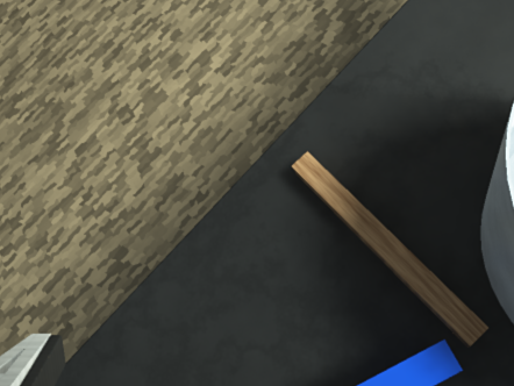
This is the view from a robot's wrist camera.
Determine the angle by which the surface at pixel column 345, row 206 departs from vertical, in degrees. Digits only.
90

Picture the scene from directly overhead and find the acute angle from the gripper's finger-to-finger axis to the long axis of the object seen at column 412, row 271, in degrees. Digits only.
50

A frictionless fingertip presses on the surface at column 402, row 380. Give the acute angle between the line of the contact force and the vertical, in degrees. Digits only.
0

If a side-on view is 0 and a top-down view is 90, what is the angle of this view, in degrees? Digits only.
67

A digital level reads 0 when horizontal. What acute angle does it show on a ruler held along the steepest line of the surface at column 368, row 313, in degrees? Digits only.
0

